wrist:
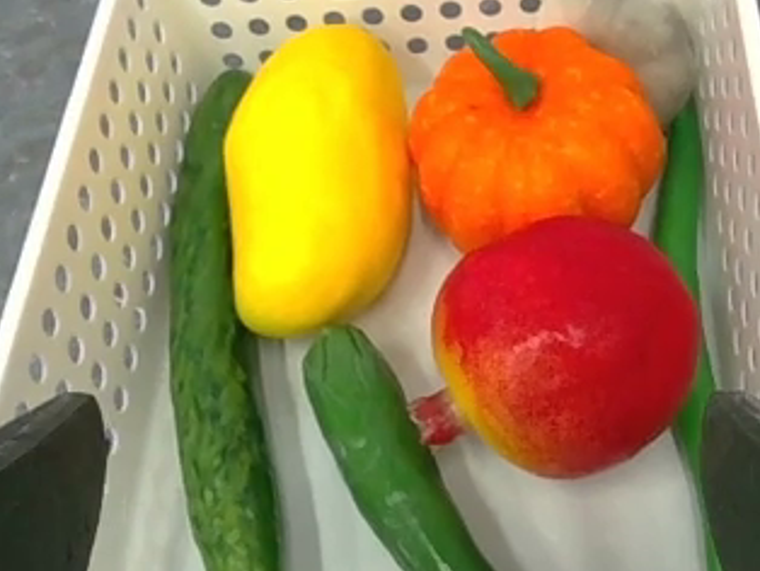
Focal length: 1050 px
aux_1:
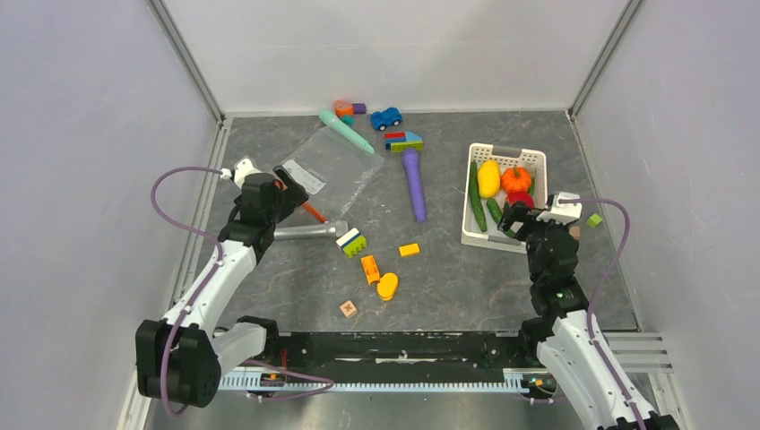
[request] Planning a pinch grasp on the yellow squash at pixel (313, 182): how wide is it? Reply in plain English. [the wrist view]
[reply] To grasp the yellow squash at pixel (313, 182), the gripper must open about 0.061 meters.
